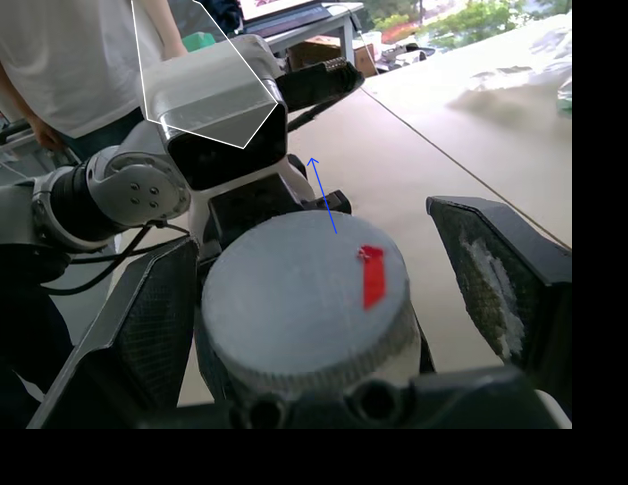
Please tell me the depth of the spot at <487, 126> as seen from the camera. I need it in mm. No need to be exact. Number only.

434

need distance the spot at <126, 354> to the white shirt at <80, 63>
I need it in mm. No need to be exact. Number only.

1025

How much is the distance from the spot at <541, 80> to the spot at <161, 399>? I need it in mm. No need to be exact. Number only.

604

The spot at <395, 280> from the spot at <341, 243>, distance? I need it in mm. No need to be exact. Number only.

15

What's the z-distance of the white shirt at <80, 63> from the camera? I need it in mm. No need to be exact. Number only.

874

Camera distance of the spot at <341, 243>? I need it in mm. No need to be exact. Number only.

83

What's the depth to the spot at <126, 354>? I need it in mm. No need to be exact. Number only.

62

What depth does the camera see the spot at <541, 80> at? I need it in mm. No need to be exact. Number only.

482

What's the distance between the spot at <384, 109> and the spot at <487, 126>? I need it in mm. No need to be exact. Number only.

157

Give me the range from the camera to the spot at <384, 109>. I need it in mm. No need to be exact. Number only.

547

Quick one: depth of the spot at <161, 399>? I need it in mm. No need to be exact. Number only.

69

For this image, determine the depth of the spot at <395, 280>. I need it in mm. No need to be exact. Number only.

74

